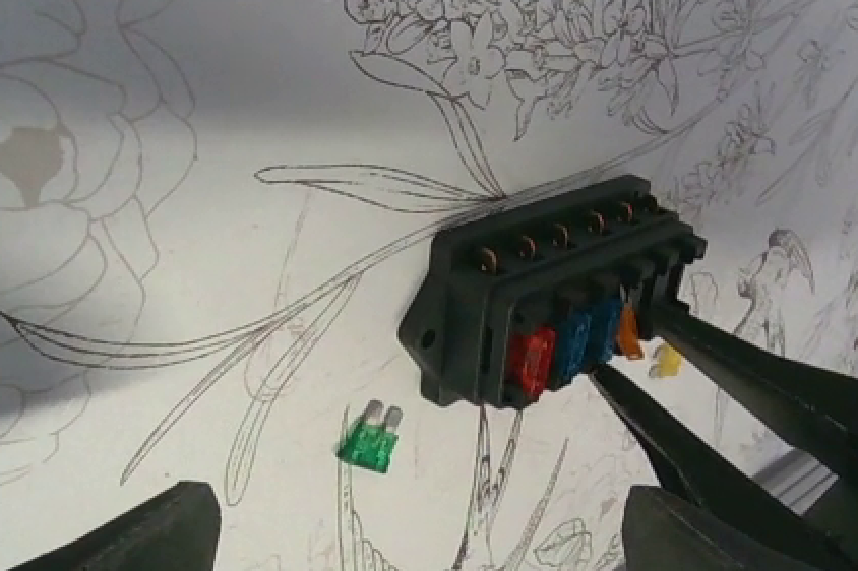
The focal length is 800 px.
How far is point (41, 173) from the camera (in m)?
0.133
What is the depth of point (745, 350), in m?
0.215
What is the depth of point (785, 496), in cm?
58.4
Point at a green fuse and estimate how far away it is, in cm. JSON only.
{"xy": [369, 446], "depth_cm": 22.6}
